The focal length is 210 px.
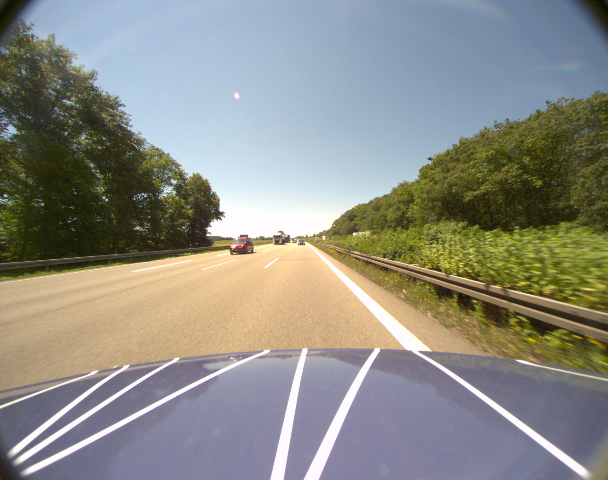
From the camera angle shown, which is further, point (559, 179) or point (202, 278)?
point (559, 179)

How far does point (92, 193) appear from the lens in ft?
64.4

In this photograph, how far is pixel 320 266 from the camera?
1257 centimetres

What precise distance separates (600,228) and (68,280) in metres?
45.2

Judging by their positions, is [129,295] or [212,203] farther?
[212,203]

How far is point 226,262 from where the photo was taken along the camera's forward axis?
1642 cm

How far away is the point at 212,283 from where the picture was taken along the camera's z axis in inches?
333

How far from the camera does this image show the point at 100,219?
937 inches

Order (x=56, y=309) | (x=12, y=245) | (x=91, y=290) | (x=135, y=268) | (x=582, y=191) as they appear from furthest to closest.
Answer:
(x=582, y=191), (x=12, y=245), (x=135, y=268), (x=91, y=290), (x=56, y=309)

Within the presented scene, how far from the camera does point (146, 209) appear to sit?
27.5m

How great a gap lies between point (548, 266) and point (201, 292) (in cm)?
796

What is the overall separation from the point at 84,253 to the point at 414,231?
5688 cm

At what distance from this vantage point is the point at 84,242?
19348 mm

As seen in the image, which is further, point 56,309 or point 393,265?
point 393,265

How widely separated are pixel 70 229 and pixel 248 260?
17.4 meters

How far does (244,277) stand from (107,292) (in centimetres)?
473

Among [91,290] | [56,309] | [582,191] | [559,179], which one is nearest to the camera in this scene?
[56,309]

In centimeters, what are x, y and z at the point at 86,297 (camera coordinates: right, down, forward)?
(-711, 177, 693)

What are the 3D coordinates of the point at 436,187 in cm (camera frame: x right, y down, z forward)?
(2766, -1155, 4511)

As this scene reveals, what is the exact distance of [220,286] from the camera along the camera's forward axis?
308 inches

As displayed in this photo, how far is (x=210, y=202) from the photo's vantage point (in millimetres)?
44632

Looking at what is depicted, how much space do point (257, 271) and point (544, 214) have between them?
43.0 metres

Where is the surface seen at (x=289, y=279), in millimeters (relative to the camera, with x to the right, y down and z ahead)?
(-649, 1534, 8725)
